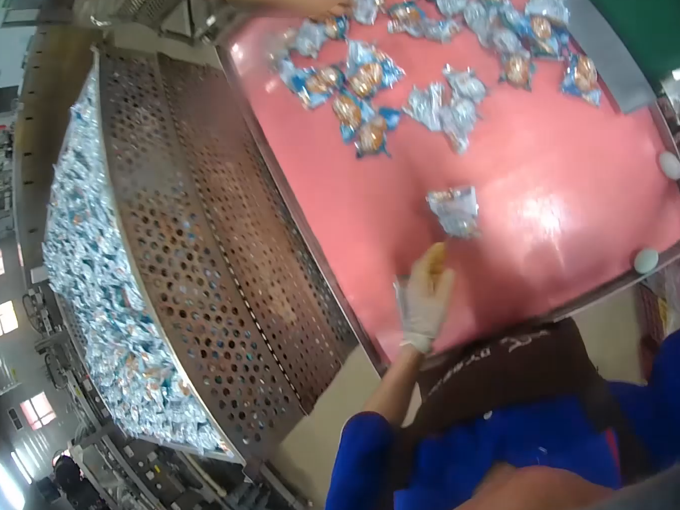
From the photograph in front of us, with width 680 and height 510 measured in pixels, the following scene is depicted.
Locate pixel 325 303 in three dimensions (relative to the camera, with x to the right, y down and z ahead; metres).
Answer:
(-0.034, 0.107, 0.684)

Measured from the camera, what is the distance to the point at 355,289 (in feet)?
2.260

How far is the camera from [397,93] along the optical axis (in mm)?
615

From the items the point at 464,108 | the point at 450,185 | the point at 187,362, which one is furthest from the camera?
the point at 450,185

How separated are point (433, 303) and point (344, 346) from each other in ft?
0.969

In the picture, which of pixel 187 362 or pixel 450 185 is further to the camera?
pixel 450 185

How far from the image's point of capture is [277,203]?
0.687m

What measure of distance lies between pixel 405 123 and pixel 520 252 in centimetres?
33.4

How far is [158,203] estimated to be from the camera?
0.422m

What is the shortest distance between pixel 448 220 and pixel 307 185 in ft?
1.038

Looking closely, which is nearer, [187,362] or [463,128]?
[187,362]

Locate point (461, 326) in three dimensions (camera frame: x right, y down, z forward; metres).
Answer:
(0.254, 0.150, 0.604)

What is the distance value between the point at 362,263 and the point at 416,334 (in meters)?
0.260

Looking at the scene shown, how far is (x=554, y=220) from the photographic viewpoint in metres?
0.477

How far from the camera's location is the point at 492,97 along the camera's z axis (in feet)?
1.563

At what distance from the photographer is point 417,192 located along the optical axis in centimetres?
58.4

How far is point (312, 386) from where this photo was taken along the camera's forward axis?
0.535 meters

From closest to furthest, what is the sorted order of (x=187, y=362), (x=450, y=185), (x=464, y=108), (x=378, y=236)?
(x=187, y=362) < (x=464, y=108) < (x=450, y=185) < (x=378, y=236)

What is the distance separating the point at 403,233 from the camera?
620mm

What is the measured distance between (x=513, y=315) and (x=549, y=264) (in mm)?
134

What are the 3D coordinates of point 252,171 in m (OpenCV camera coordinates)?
(-0.196, -0.186, 0.651)

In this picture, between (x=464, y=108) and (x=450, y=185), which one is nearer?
(x=464, y=108)

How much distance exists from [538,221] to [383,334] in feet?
1.350
